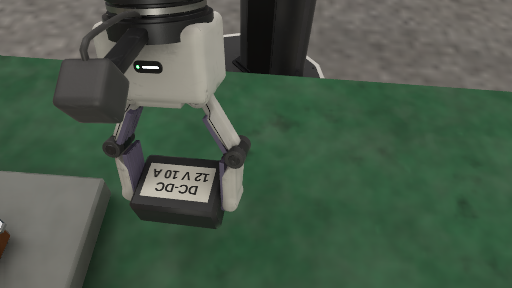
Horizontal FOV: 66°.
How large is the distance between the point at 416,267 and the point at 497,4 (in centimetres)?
209.2

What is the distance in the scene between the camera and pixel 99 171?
16.47 inches

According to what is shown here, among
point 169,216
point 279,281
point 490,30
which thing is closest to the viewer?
point 169,216

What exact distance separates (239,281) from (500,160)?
32.0cm

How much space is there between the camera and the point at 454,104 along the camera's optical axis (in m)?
0.489

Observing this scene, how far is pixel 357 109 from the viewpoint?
479 mm

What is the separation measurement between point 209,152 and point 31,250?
0.191 m

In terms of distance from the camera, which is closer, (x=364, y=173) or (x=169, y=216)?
(x=169, y=216)

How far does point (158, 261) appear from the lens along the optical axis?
1.200 ft

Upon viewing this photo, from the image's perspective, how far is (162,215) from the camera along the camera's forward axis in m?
0.305

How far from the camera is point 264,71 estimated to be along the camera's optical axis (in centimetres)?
120.6

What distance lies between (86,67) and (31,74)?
38.6 cm

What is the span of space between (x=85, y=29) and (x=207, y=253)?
169.2cm

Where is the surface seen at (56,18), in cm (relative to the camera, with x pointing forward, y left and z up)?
(180.8, 91.6, 57.6)

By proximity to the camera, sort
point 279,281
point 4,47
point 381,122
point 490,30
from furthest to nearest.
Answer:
point 490,30 > point 4,47 > point 381,122 > point 279,281

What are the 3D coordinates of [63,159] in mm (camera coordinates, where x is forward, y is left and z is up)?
(425, 208, -17)

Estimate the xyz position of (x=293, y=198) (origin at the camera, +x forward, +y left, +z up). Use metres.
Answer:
(0.407, -0.039, -0.056)

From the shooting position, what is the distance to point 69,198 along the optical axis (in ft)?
1.202

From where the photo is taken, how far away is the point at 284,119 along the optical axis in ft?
1.530

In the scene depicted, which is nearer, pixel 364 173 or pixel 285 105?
pixel 364 173

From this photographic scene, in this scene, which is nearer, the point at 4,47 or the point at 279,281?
the point at 279,281

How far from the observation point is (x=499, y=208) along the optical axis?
0.408 meters

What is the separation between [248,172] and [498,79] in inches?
65.13
